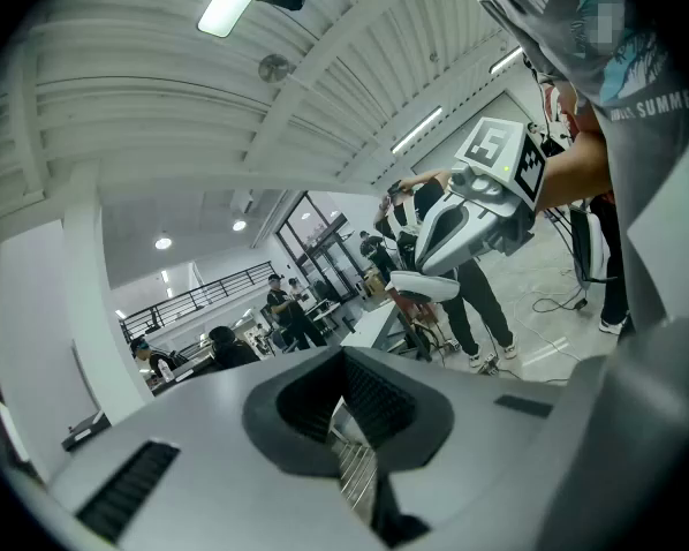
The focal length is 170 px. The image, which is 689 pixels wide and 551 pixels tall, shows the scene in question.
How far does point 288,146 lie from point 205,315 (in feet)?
19.191

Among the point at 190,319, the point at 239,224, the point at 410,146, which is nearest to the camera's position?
the point at 410,146

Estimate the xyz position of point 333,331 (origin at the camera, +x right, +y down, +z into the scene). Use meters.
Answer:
(-0.261, 1.354, 4.112)

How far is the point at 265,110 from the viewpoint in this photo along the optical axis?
3.528 ft

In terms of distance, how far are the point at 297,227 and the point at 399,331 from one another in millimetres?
5958

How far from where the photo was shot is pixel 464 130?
2969 mm

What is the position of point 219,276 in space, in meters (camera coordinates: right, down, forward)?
(-4.641, 0.078, 5.639)

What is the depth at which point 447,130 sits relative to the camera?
3146 mm

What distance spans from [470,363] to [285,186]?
279.6 centimetres

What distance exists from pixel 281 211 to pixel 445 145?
5.650m

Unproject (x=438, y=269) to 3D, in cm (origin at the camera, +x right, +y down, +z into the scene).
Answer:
(10.8, -0.6, 18.7)

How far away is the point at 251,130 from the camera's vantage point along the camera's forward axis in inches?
47.21

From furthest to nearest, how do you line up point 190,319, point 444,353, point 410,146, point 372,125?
point 190,319 → point 410,146 → point 372,125 → point 444,353

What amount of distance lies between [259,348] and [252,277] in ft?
9.415

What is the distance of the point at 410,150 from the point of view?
3.745m

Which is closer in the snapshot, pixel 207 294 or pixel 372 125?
pixel 372 125

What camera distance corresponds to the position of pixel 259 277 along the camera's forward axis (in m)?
6.880

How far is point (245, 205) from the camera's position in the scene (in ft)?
16.162

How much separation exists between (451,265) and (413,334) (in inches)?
67.62

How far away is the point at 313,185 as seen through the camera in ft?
8.001

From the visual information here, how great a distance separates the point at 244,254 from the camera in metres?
6.827

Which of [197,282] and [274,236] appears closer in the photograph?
[197,282]

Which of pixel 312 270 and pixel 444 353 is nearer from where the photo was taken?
pixel 444 353
